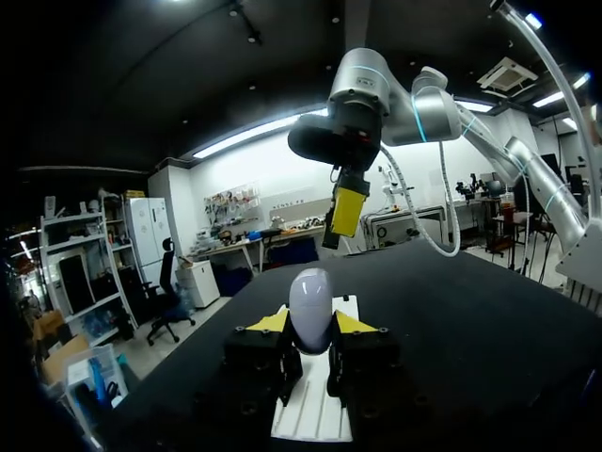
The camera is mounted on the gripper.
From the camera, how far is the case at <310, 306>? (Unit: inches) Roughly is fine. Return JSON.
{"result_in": 4}
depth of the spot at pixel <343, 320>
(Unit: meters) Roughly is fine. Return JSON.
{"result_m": 0.09}
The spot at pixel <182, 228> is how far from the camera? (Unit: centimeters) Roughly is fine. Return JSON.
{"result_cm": 304}
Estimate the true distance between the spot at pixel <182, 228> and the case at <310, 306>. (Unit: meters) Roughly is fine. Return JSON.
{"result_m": 3.82}
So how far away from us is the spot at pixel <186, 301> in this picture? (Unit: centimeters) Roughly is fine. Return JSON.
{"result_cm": 215}
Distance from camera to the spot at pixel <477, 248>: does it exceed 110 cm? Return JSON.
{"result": true}
